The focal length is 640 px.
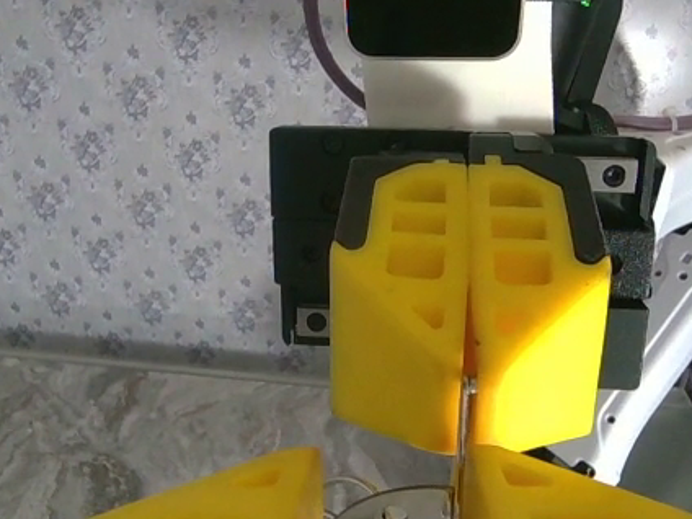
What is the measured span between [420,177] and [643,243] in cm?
7.0

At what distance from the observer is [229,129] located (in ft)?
2.280

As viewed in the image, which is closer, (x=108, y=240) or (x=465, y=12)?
(x=465, y=12)

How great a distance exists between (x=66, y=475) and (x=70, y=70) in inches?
15.94

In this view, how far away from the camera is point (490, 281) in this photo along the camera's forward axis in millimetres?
107

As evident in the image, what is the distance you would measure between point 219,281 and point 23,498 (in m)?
0.304

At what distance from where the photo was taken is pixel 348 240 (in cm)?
11.8

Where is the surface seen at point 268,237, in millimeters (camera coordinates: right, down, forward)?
(-89, -26, 750)

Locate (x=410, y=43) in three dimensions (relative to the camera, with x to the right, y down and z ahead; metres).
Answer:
(0.016, -0.053, 0.155)

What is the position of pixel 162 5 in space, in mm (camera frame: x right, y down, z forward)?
(-184, -255, 643)

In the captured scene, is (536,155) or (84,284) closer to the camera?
(536,155)

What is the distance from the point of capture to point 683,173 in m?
0.322

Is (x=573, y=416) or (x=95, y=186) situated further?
(x=95, y=186)

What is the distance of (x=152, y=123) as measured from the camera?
2.294ft

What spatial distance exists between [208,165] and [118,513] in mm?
667

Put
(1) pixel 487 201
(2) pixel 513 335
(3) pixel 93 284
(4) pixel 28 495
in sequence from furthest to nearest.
1. (3) pixel 93 284
2. (4) pixel 28 495
3. (1) pixel 487 201
4. (2) pixel 513 335

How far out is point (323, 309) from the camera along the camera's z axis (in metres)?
0.184

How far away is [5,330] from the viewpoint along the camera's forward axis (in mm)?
839

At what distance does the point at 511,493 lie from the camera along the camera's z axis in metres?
0.074

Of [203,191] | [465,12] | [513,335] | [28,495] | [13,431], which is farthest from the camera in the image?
[203,191]

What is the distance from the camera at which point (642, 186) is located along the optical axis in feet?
0.540

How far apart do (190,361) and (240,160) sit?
0.280 metres

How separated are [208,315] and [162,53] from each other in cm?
31.6
